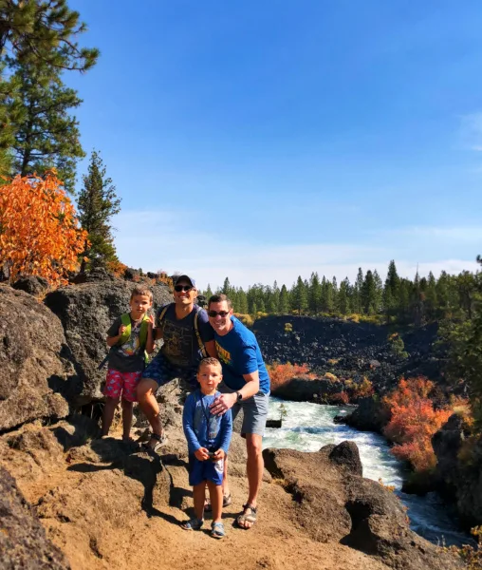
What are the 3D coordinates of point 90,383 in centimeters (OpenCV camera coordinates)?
(-246, 161, 702)

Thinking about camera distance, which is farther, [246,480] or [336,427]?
[336,427]

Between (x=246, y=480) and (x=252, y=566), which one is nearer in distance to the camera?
(x=252, y=566)

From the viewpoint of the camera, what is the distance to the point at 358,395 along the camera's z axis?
47.3 m

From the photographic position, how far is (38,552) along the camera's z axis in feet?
9.27

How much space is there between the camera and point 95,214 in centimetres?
2477

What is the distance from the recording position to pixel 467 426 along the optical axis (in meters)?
23.1

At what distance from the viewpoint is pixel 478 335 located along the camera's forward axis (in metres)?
19.3

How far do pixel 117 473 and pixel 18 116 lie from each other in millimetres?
12097

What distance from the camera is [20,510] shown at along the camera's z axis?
3.14m

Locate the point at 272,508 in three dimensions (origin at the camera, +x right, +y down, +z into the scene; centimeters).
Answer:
(44, 309, 593)

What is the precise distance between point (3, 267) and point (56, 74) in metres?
12.1

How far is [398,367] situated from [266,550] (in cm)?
5539

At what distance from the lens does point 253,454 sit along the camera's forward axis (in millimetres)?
5035

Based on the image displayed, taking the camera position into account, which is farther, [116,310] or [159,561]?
[116,310]

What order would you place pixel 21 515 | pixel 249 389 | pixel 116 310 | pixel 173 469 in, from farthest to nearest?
pixel 116 310, pixel 173 469, pixel 249 389, pixel 21 515

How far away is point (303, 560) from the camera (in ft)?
15.2

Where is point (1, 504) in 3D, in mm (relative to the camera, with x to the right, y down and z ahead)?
(-1648, 1511, 2951)

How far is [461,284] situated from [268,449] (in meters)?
65.8

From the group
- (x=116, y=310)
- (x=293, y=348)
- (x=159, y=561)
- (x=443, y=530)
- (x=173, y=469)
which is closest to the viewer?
(x=159, y=561)

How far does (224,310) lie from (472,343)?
18.4 meters

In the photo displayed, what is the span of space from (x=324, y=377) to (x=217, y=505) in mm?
51067

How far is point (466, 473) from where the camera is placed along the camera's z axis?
19156 millimetres
